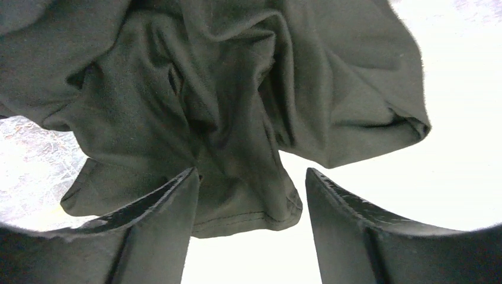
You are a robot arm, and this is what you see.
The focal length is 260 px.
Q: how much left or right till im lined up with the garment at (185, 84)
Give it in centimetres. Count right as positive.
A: -3.5
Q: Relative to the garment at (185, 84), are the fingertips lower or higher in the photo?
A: lower
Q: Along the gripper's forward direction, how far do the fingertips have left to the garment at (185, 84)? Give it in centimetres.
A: 3.2
